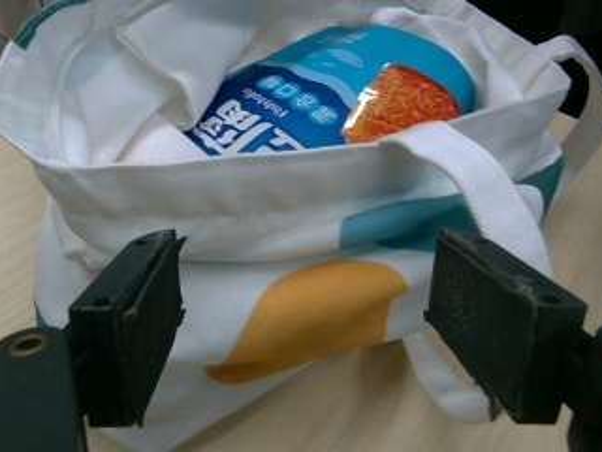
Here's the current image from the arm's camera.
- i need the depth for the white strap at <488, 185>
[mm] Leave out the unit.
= 109
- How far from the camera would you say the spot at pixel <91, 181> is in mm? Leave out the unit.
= 122
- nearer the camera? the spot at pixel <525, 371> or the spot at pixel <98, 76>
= spot at pixel <525, 371>
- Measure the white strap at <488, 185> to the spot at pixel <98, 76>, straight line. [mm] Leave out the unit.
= 191
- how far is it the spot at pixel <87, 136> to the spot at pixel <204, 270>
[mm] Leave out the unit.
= 92
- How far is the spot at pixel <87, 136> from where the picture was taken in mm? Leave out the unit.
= 186
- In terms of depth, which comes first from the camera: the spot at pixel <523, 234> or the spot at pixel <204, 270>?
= spot at pixel <523, 234>
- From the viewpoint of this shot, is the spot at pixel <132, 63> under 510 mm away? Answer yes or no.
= Yes
